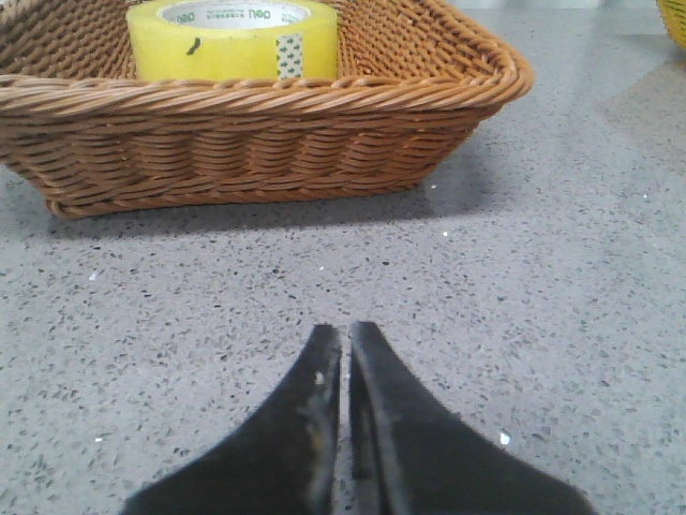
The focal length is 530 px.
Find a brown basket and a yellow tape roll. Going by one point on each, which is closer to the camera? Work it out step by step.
Brown basket: at (108, 142), depth ≈ 19.2 cm
Yellow tape roll: at (215, 40), depth ≈ 23.8 cm
Compare the depths: 19.2 < 23.8
Closer to the camera: brown basket
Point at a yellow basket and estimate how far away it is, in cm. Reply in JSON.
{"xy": [675, 24], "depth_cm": 45.5}
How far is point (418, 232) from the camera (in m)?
0.234
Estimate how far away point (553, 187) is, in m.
0.274
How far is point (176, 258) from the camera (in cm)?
21.1
